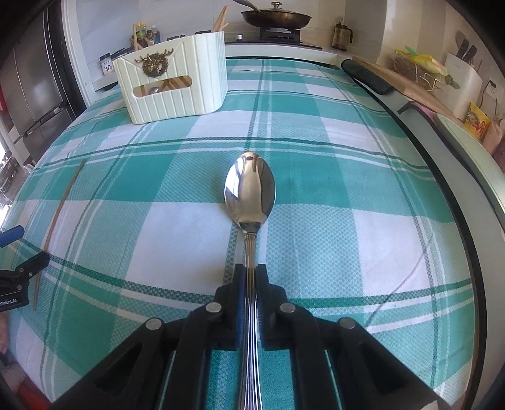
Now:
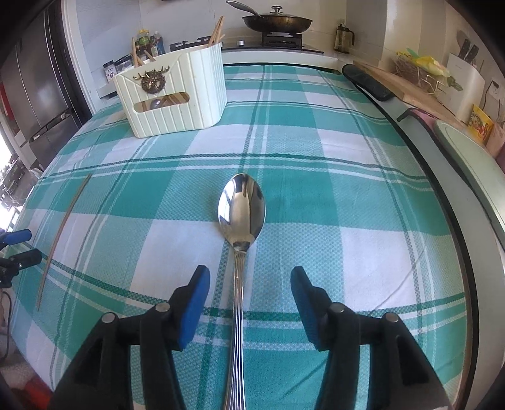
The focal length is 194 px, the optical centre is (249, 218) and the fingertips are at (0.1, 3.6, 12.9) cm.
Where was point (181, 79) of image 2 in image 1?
[184, 62]
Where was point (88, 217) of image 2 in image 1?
[81, 204]
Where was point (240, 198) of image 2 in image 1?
[250, 173]
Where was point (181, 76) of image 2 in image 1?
[184, 59]
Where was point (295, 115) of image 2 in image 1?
[298, 103]
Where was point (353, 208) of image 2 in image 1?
[364, 192]
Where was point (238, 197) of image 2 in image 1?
[248, 172]
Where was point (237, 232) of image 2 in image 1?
[247, 211]
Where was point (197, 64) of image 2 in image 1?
[202, 48]
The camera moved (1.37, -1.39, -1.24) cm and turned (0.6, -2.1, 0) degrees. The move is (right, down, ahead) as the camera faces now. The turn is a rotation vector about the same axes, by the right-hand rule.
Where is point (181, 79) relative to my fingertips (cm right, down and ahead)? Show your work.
In image 1: (184, 62)
Lens distortion: too large to triangulate
Depth by eye ≈ 19.6 cm
Right of the camera ≈ -9.0 cm
Down from the camera ≈ -18.4 cm
From the fingertips = (right, down, depth) − fingertips = (-9.0, -18.4, 19.6) − (0.1, 3.6, 12.9) = (-9.1, -22.0, 6.7) cm
If I closed now, would that point be between the fingertips? no
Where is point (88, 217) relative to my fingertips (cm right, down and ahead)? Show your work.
In image 1: (81, 204)
Lens distortion: too large to triangulate
Depth by eye ≈ 18.6 cm
Right of the camera ≈ -20.7 cm
Down from the camera ≈ -0.1 cm
From the fingertips = (right, down, depth) − fingertips = (-20.7, -0.1, 18.6) − (0.1, 3.6, 12.9) = (-20.8, -3.7, 5.7) cm
If I closed now, would that point be between the fingertips? no
